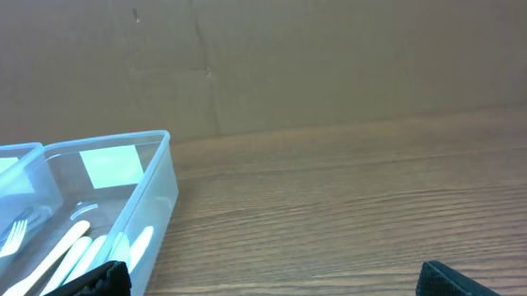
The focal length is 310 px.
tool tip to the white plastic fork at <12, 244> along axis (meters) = 0.234
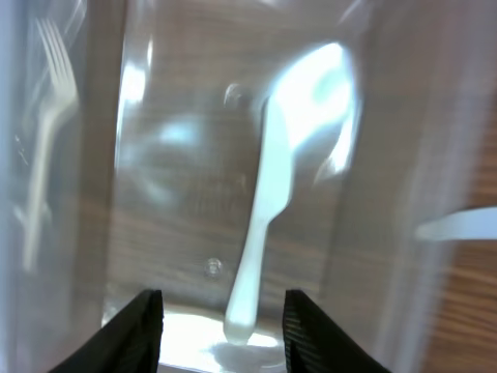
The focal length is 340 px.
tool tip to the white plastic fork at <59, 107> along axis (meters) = 0.158
